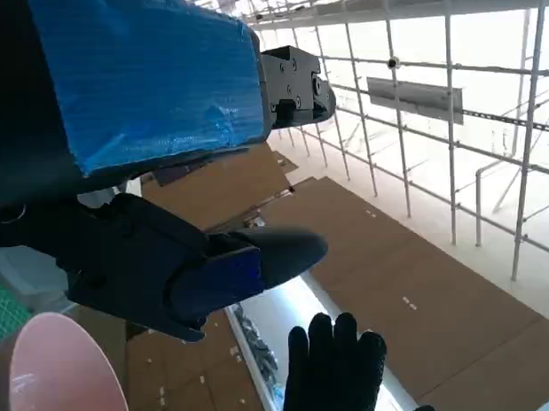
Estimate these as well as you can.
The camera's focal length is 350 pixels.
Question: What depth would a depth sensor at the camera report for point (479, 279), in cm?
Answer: about 221 cm

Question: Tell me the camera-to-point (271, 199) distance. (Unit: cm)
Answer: about 384 cm

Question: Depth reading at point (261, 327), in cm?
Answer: about 283 cm

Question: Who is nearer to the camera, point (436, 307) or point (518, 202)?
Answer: point (436, 307)

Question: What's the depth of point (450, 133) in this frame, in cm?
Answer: about 286 cm

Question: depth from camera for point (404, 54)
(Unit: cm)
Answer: about 292 cm

